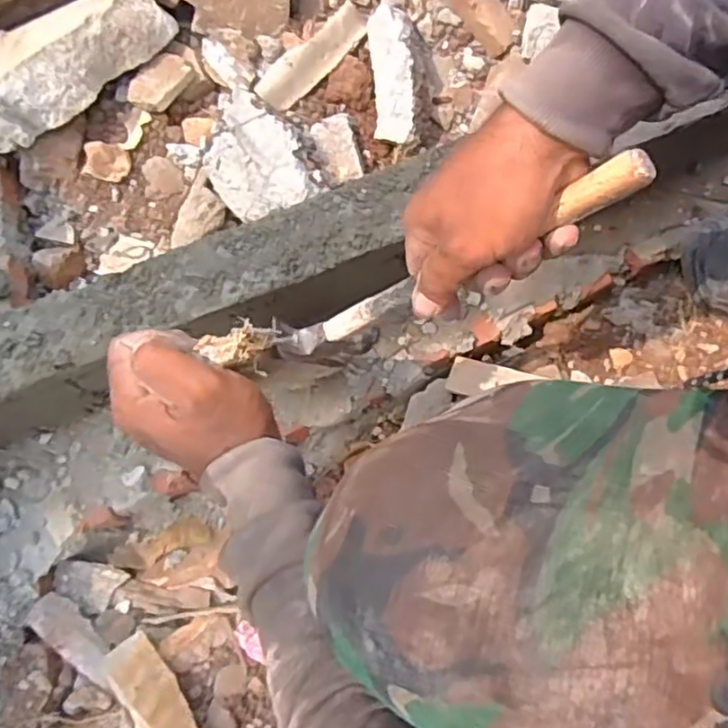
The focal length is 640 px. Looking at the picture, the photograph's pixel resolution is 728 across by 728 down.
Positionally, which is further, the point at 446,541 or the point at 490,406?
the point at 490,406

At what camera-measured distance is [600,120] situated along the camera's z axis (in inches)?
11.98

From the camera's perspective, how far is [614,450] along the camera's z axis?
0.293m

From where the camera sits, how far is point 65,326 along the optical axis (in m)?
0.615

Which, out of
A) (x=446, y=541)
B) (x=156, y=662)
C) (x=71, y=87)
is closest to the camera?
(x=446, y=541)

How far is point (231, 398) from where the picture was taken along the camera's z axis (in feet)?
1.279

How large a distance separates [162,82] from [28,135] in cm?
17.6

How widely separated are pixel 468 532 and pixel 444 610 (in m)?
0.030

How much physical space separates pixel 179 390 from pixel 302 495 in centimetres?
9.4

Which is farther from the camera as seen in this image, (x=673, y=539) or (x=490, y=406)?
(x=490, y=406)

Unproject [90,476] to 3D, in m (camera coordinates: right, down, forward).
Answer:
(-0.298, 0.121, 0.735)

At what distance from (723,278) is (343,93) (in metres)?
0.550

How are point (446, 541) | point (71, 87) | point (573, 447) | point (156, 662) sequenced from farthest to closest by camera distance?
point (71, 87), point (156, 662), point (573, 447), point (446, 541)

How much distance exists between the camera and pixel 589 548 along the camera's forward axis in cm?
25.9

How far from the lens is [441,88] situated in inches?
33.27

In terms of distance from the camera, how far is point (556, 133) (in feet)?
0.985

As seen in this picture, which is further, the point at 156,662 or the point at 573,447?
the point at 156,662

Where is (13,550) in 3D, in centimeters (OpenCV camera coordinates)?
(-37.5, 19.8, 73.2)

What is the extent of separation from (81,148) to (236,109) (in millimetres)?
210

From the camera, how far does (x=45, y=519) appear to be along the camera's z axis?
739 millimetres

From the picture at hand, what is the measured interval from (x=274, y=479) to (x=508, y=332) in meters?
0.439

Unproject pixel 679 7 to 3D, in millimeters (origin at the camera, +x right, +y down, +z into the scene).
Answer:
(143, -161, 267)

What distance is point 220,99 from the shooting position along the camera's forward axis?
867 mm
